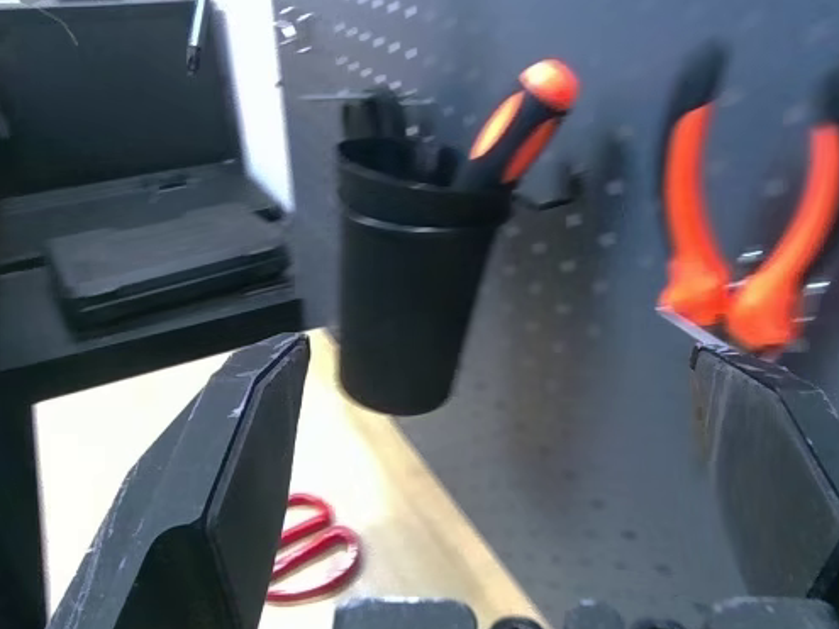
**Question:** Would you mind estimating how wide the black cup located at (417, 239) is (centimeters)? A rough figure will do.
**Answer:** 6

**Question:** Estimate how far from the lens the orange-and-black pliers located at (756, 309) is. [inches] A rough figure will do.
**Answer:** 8

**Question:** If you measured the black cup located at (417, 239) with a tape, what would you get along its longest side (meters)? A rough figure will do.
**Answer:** 0.13

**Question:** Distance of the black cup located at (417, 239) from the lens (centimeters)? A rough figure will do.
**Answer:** 28

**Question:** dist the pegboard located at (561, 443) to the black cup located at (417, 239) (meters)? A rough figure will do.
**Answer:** 0.16

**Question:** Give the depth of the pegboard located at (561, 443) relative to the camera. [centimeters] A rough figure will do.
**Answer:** 38

